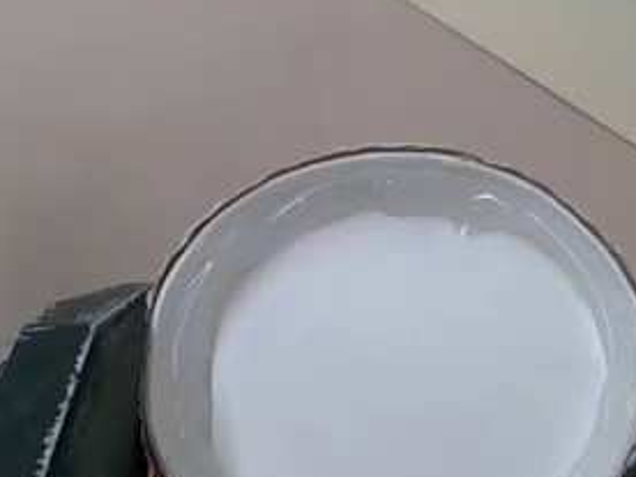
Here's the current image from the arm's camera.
Camera distance of pixel (443, 238)?
Answer:
About 9.9 cm
Estimate the distance between the camera and pixel (38, 468).
Answer:
About 6.3 cm
Out of pixel (452, 8) and pixel (164, 353), which one is the farther away?
Answer:
Pixel (452, 8)
Assess if pixel (505, 74) is at a larger distance from the camera than pixel (556, 436). Yes or no?
Answer:
Yes
Is the gap between the camera and pixel (365, 5) smaller than 100 cm? Yes or no?
Answer:
Yes
Determine the distance from pixel (38, 468) to pixel (556, 436).
Answer:
About 4.7 cm
